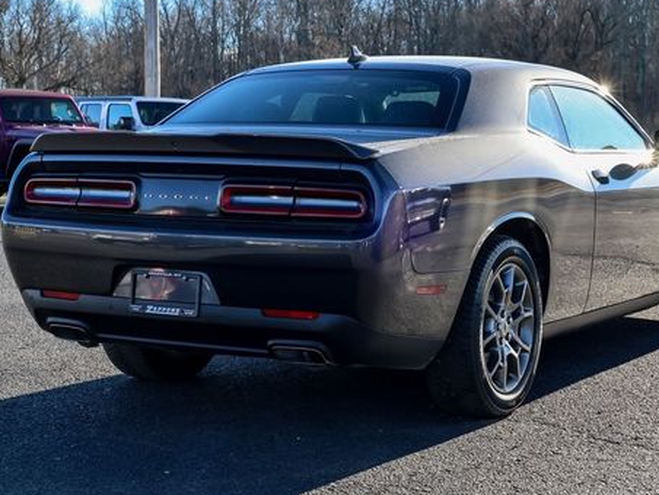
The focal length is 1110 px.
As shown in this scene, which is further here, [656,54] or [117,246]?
[656,54]

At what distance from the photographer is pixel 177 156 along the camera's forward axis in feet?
13.9

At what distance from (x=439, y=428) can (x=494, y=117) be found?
141 centimetres

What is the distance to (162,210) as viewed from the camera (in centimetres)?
424

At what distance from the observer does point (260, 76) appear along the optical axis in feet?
18.4

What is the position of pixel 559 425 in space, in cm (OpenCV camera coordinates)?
(94, 73, 452)

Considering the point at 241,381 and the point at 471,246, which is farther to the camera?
the point at 241,381

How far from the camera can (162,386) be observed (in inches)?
208

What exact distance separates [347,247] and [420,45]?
2831 inches

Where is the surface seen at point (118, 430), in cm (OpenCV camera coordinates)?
(-84, 73, 449)

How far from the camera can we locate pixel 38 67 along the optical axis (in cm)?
7458

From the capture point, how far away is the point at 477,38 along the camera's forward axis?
234ft

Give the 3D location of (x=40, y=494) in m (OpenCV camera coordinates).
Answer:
(-0.95, 0.81, 3.67)

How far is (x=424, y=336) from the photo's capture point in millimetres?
4208

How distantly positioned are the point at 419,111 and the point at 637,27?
237 ft

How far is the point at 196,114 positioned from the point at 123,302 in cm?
140

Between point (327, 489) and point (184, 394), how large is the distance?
1571 millimetres

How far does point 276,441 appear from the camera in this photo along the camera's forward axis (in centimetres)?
431

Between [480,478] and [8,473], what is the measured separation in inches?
64.5

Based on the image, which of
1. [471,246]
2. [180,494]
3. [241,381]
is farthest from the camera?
[241,381]

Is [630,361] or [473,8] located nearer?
[630,361]

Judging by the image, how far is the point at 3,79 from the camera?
7328 centimetres

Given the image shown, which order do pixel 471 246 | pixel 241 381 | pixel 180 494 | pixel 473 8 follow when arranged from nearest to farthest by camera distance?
pixel 180 494, pixel 471 246, pixel 241 381, pixel 473 8
